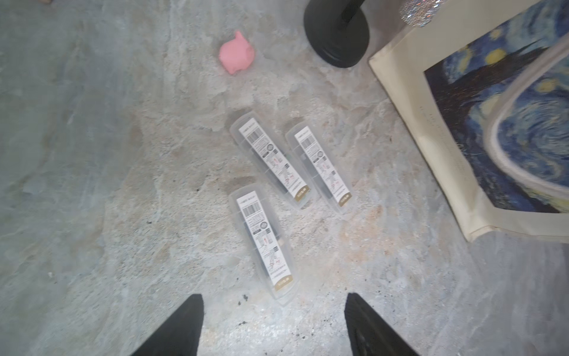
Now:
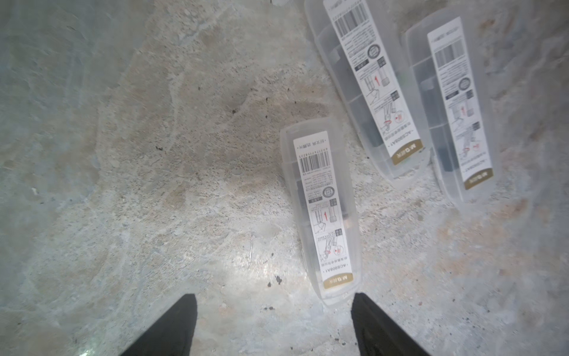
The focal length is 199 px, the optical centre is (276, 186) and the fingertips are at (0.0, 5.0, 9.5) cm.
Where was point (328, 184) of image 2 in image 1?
[262, 220]
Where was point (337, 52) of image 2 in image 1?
[251, 150]
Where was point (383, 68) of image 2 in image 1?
[277, 154]
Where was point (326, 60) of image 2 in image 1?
[247, 154]
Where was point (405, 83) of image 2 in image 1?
[292, 158]
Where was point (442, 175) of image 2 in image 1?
[327, 201]
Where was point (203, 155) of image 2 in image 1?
[180, 220]
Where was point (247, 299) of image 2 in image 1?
[224, 320]
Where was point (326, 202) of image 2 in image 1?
[263, 231]
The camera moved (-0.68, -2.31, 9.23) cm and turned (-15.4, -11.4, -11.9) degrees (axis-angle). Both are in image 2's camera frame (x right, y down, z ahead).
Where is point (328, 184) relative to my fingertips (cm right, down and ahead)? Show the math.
Same point in image 1: (262, 220)
Lens distortion: small, but non-square pixels can throw off triangulation
Depth by eye ~ 13.9 cm
Right of the camera = (x - centre x) * depth / focal length = (328 - 276) * 13.9 / 199 = 3.6 cm
Down from the camera = (y - centre y) * depth / focal length = (184 - 186) * 13.9 / 199 = -0.1 cm
From the fingertips = (right, down, depth) - fingertips = (3.6, -0.1, 13.9) - (0.0, 5.0, 9.5) = (3.6, -5.1, 4.4) cm
Would closing now pinch that exact spot? no
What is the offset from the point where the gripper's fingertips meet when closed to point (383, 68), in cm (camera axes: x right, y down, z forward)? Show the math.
Same point in image 1: (277, 154)
Lens distortion: small
With the camera's turn undone = (277, 154) rotated by (15.4, 11.4, 11.9) degrees = (332, 99)
Shift in x = 332 - 383 = -51 px
Pixels from centre = 332 - 276 = 56 px
Depth = (focal length * move right - pixels from centre * move ahead) / shift = (199 * (-0.68) - 56 * 9.23) / (-51) = (-135.32 - 516.88) / (-51) = -652.2 / (-51) = 12.8 cm
Right of the camera ~ 6.9 cm
Down from the camera ~ -7.2 cm
From the fingertips = (right, down, depth) - fingertips = (6.9, -7.2, 12.8) - (0.0, 5.0, 9.5) = (6.9, -12.2, 3.3) cm
Would closing now pinch that exact spot? no
